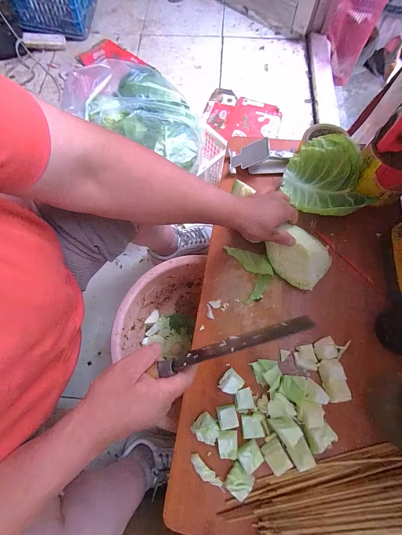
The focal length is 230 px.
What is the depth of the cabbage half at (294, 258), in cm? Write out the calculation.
Edge pixels: (266, 242), (316, 284)
Physical size ≈ 12.2 cm
Size in pixels = √((316 − 266)² + (284 − 242)²) = 65 px
Depth = focal length × physical size / size in pixels = 230 × 12.2 / 65 = 43.2 cm
